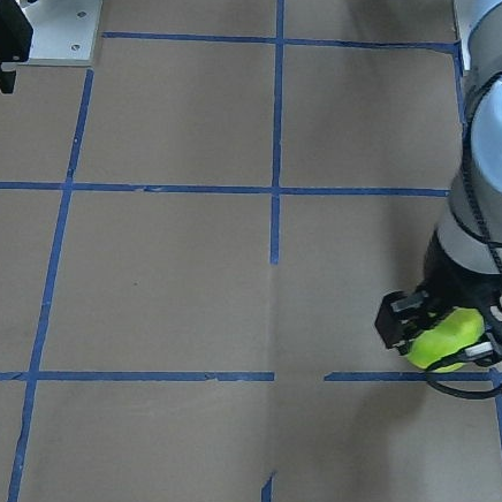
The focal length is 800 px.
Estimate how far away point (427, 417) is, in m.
0.838
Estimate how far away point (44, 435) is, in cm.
80.7
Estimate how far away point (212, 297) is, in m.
0.896
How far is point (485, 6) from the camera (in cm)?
57.6
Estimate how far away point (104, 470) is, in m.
0.797
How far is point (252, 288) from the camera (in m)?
0.901
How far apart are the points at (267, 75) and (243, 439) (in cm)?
48.6
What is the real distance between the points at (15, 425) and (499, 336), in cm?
50.8
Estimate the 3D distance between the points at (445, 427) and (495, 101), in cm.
43.8
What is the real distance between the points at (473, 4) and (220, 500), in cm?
51.3
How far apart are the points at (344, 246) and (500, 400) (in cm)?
24.8
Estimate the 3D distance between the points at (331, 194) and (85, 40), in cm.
39.9
